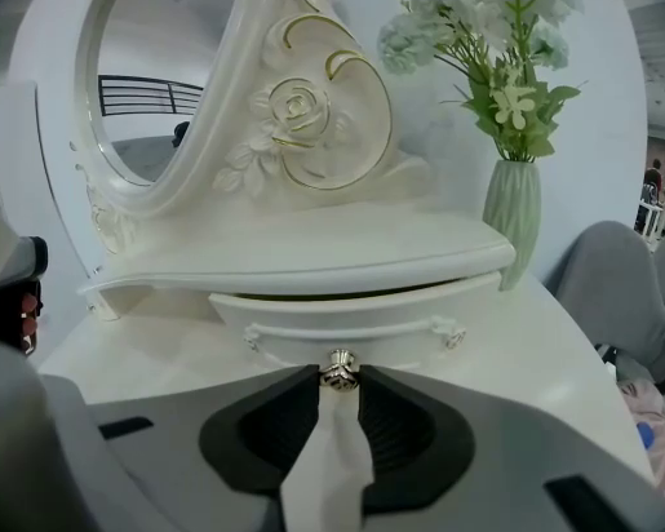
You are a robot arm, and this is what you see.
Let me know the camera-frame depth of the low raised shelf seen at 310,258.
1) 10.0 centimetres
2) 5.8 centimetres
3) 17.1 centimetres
1) 10.0 centimetres
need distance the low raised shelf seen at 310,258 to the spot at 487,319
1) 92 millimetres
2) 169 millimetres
2) 169 millimetres
